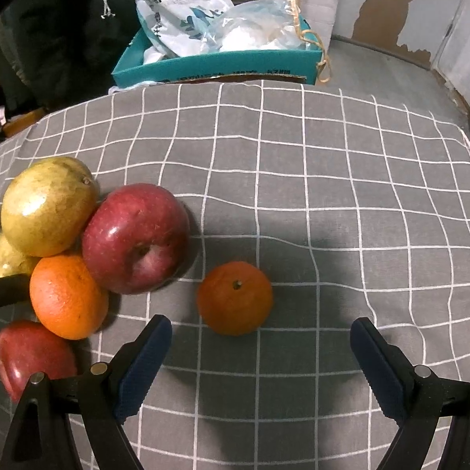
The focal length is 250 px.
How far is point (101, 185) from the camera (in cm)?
18.8
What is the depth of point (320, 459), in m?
0.12
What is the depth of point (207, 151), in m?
0.20
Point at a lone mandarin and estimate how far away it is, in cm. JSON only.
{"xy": [235, 299], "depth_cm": 12.8}
